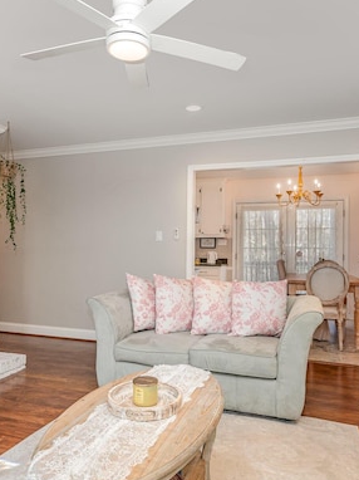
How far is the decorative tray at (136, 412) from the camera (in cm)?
167.5
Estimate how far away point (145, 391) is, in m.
1.67
